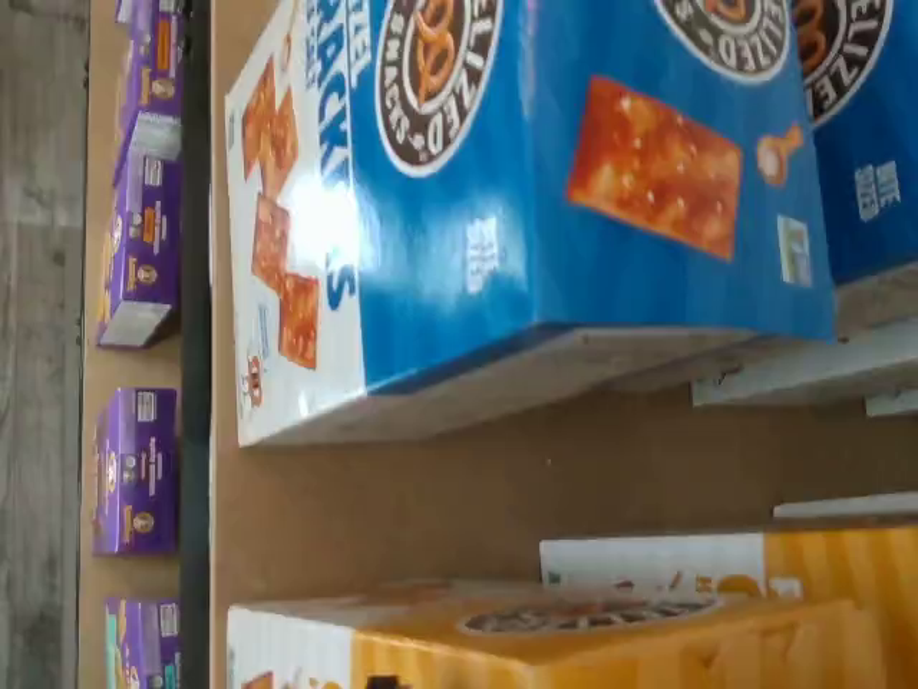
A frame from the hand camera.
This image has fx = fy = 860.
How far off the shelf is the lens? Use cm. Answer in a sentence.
The lens's height over the shelf is 33 cm.
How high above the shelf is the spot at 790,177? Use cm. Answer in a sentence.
Measured up from the shelf, the spot at 790,177 is at 21 cm.
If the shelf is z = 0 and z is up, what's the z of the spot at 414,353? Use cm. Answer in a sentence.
Relative to the shelf, the height of the spot at 414,353 is 16 cm.
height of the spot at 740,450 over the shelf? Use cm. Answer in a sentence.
Measured up from the shelf, the spot at 740,450 is at 0 cm.
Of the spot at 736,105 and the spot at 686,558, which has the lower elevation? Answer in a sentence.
The one that's lower is the spot at 686,558.
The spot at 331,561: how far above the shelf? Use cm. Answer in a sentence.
Relative to the shelf, the height of the spot at 331,561 is 0 cm.
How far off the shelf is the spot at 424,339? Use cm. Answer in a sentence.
The spot at 424,339 is 17 cm above the shelf.
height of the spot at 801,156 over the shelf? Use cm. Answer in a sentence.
Relative to the shelf, the height of the spot at 801,156 is 21 cm.
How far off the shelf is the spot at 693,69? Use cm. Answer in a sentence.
Relative to the shelf, the height of the spot at 693,69 is 22 cm.
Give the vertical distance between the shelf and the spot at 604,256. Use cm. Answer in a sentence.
Relative to the shelf, the height of the spot at 604,256 is 21 cm.
